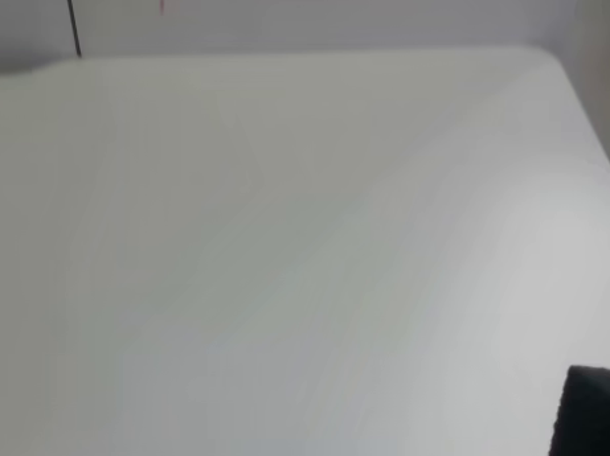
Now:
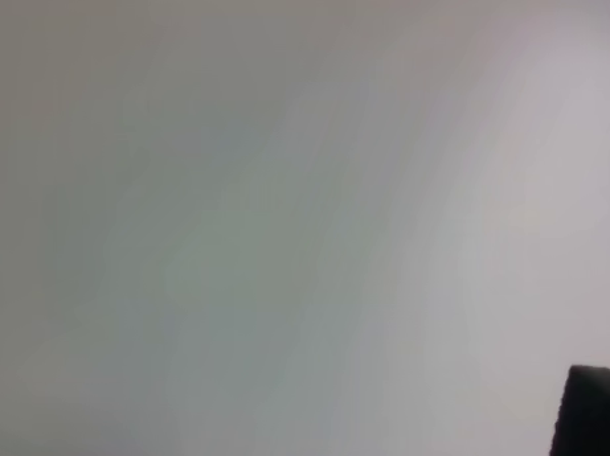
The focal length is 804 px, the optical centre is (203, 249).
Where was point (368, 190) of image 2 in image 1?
[366, 323]
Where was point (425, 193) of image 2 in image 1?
[420, 327]
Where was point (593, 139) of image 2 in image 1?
[580, 275]
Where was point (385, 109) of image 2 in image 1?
[380, 244]
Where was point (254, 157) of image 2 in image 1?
[256, 290]
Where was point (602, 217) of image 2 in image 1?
[593, 352]
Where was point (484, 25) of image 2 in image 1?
[472, 166]
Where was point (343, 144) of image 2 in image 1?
[341, 278]
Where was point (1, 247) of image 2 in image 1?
[12, 379]
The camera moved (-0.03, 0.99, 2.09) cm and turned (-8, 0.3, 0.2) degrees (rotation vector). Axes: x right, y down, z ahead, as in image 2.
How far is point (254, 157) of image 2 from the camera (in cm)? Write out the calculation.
Match in image 1: (256, 290)
Lens distortion: small
Without the rotation = (256, 290) rotated by (8, -0.3, -0.2) degrees = (252, 177)
Disparity in y = 177 − 157 = 20 px
Pixels from centre = 177 − 249 = -72 px
Depth = (focal length × move down − pixels from centre × move ahead) / disparity = (804 × 0.99 − (-72) × 2.09) / 20 = (795.96 − (-150.48)) / 20 = 946.44 / 20 = 47.3 cm
